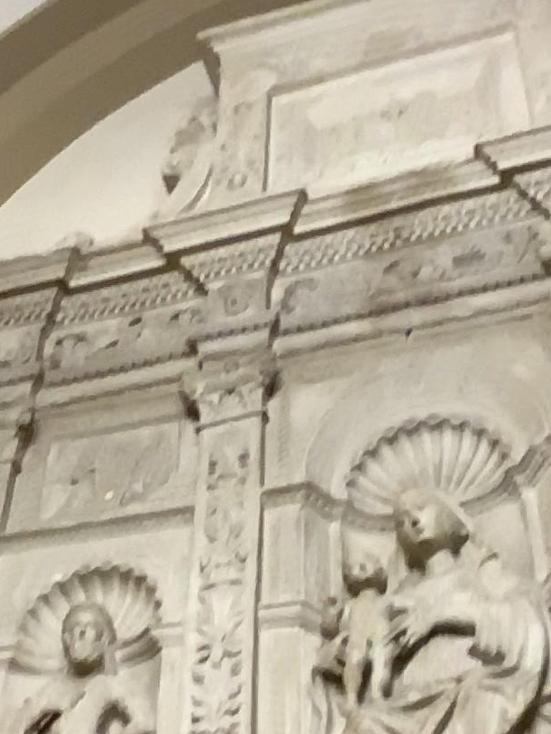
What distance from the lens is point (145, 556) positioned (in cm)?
285

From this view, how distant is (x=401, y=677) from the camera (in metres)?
2.43

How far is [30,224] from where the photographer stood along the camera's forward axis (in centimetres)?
415

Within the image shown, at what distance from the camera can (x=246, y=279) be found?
337 centimetres

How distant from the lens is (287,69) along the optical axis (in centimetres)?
392

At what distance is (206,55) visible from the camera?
416 cm

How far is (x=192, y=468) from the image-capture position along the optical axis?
9.86ft

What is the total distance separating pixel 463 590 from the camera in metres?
2.56

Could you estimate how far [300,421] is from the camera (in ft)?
9.95
